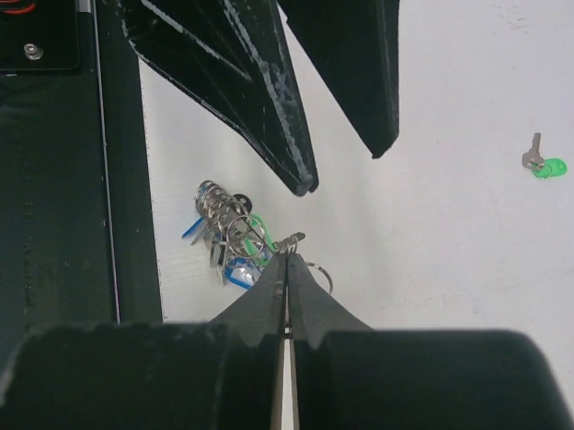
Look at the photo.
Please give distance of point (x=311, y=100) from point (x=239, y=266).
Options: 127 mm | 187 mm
187 mm
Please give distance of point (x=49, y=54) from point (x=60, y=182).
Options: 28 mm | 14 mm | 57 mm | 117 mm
117 mm
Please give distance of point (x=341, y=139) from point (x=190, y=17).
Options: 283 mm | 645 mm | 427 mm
283 mm
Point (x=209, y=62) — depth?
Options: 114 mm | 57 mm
114 mm
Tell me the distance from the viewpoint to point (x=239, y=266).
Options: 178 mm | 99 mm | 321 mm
321 mm
